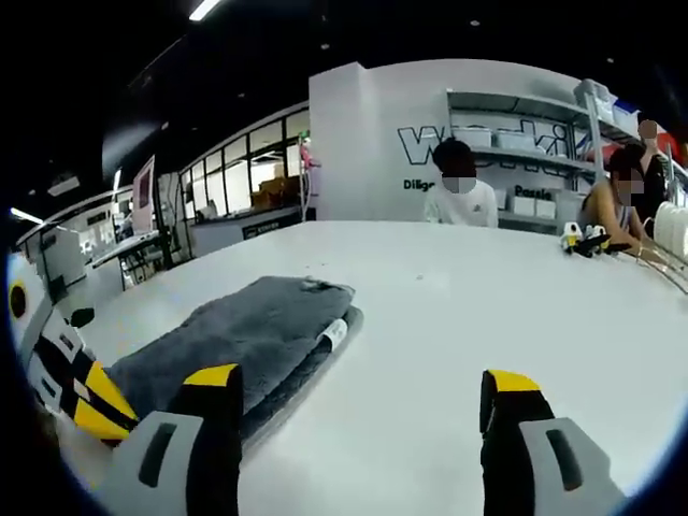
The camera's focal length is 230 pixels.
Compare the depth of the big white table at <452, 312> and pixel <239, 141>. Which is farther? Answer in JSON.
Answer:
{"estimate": "pixel <239, 141>"}
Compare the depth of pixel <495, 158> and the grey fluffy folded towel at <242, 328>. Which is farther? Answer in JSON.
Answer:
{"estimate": "pixel <495, 158>"}
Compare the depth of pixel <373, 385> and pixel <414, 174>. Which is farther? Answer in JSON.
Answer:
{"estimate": "pixel <414, 174>"}
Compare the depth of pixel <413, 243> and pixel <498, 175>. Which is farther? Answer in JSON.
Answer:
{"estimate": "pixel <498, 175>"}
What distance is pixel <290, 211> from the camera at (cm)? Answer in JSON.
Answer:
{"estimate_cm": 266}
